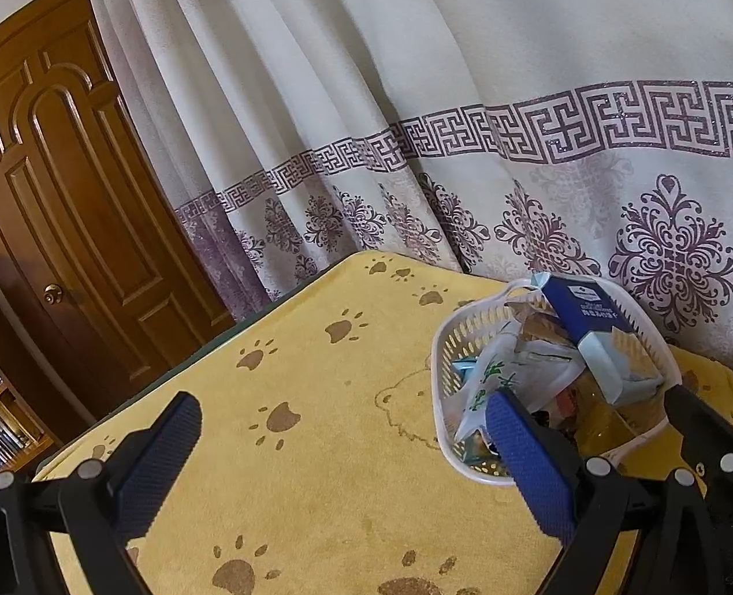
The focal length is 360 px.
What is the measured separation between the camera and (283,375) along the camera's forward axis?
42.1cm

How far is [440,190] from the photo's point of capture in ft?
1.33

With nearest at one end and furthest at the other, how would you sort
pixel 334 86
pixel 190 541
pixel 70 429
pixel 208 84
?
pixel 190 541 < pixel 334 86 < pixel 208 84 < pixel 70 429

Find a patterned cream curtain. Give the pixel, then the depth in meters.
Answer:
[520,113], 0.213 meters

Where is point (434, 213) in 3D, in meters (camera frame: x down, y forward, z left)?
(-0.103, 0.424, -0.084)

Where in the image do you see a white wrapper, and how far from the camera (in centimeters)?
(497,373), 20.1 centimeters

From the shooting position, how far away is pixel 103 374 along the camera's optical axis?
1.07m

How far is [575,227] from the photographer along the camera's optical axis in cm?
24.4

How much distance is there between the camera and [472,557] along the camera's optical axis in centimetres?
18.2

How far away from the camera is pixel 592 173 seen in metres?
0.21

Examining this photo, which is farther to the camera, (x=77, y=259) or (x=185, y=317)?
(x=185, y=317)

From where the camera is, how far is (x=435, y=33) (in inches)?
9.99

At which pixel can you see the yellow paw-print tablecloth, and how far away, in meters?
(324, 419), 0.338 meters

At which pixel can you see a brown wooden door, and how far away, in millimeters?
[58, 188], 841 millimeters

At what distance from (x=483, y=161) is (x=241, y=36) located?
493 mm

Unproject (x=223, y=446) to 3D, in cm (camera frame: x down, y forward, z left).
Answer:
(16.6, 34.6, 15.6)

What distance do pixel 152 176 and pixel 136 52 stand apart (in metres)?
0.50

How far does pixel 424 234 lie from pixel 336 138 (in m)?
0.21

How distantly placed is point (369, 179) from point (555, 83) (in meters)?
0.36

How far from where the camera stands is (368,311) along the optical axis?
1.538ft

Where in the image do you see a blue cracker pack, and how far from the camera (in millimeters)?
[592, 326], 195 millimeters

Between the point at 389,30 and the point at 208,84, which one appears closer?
the point at 389,30

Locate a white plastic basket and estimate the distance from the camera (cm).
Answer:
[442,373], 25.0 cm
